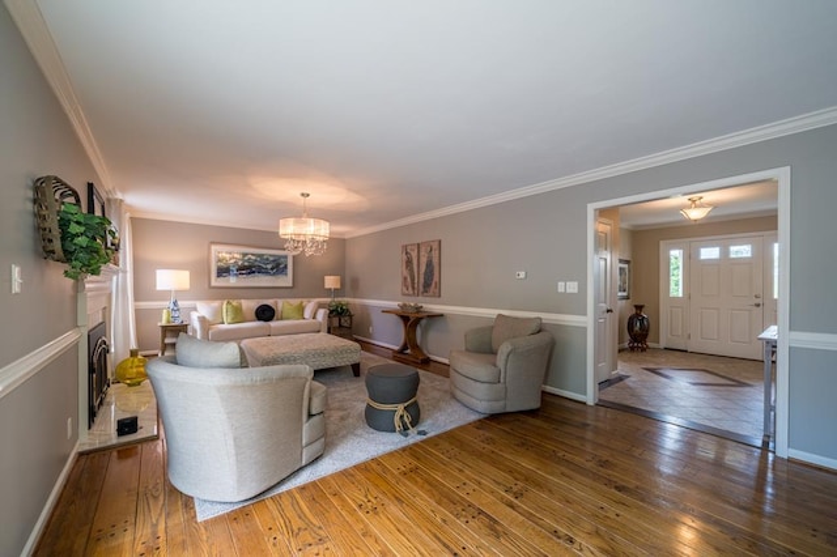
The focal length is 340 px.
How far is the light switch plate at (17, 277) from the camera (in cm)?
154.1
